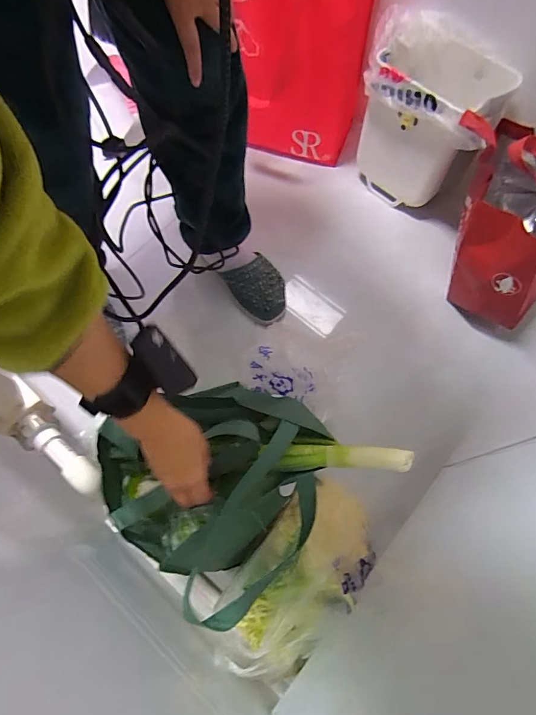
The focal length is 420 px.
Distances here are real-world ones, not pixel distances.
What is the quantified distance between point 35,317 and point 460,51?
2.954ft

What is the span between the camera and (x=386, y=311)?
3.327 ft

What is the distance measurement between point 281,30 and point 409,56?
26.2 centimetres

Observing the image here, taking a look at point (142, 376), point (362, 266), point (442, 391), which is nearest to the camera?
point (142, 376)

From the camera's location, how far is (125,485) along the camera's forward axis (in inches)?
23.96

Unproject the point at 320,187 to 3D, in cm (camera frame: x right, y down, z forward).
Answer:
(13.1, -41.8, 103.4)

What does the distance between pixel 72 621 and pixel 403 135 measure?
976 mm

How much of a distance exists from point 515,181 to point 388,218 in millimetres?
267

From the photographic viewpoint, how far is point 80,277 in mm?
321

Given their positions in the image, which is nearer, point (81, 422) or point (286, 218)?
point (81, 422)

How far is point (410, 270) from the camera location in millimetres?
984

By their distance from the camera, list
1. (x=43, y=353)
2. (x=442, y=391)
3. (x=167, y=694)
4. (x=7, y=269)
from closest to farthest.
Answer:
(x=7, y=269) → (x=43, y=353) → (x=167, y=694) → (x=442, y=391)

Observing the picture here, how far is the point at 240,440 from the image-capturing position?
578mm

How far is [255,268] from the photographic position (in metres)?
0.85

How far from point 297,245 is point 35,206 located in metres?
0.83

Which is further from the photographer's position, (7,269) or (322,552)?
(322,552)

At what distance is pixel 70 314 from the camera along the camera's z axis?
320mm

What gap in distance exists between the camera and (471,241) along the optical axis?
0.75 metres

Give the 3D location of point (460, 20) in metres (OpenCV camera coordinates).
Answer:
(0.355, -0.618, 0.776)

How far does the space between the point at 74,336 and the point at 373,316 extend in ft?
2.69

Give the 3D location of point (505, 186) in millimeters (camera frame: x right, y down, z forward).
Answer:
(508, -365, 892)

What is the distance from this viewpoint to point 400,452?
0.50 m
